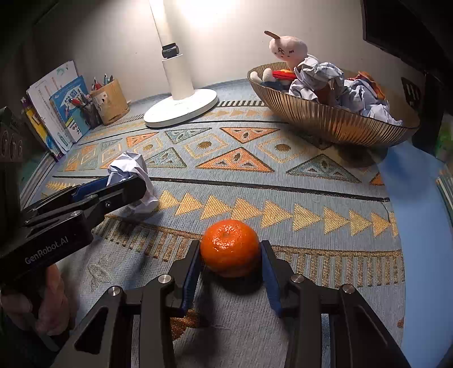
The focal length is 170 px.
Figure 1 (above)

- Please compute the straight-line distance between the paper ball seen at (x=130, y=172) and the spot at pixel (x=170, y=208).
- Best guess: 0.055 meters.
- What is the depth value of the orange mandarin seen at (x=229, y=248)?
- The depth is 0.098 meters.
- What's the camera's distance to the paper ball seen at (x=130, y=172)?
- Roughly 0.126 meters.
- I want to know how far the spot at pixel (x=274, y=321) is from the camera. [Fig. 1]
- It's about 0.094 meters away.
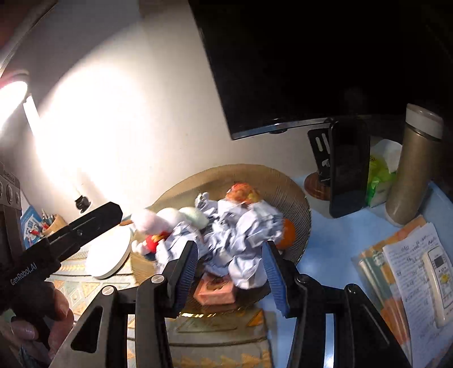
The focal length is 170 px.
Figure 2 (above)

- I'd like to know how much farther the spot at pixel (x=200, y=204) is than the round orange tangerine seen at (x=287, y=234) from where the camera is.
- About 0.097 meters.
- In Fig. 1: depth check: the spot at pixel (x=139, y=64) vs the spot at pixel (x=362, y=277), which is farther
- The spot at pixel (x=139, y=64) is more distant.
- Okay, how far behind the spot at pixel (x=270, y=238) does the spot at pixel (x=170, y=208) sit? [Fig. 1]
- Roughly 0.033 meters.
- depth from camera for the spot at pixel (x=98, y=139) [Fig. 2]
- Roughly 0.277 meters.
